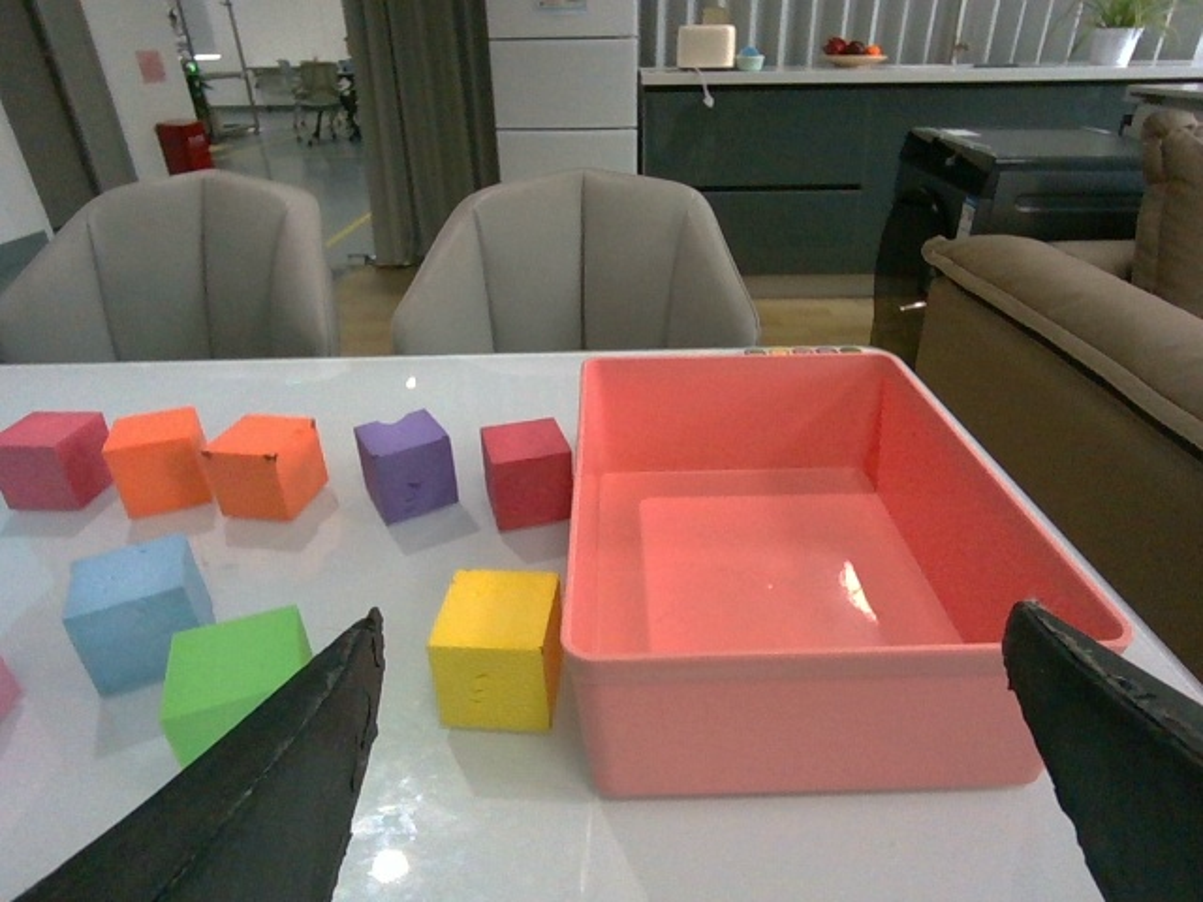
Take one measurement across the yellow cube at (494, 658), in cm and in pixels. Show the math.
True size ≈ 8.4 cm
Edge pixels: (494, 572), (494, 728)
Size in pixels = 728 - 572 = 156 px
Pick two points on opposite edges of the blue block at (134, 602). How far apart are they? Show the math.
True size ≈ 8.2 cm
Edge pixels: (120, 548), (155, 681)
Size in pixels = √((155 - 120)² + (681 - 548)²) = 138 px
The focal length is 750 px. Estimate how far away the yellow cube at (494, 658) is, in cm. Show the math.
Distance = focal length · true size / size in pixels = 750 · 8.4 / 156 = 40.4 cm
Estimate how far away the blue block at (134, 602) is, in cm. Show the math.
Distance = focal length · true size / size in pixels = 750 · 8.2 / 138 = 44.6 cm
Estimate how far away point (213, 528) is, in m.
0.585
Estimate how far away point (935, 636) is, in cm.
46.5
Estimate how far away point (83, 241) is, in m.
1.022
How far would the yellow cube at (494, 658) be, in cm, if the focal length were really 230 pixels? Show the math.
Distance = focal length · true size / size in pixels = 230 · 8.4 / 156 = 12.4 cm
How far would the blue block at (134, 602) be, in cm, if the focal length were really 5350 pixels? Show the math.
Distance = focal length · true size / size in pixels = 5350 · 8.2 / 138 = 317.9 cm
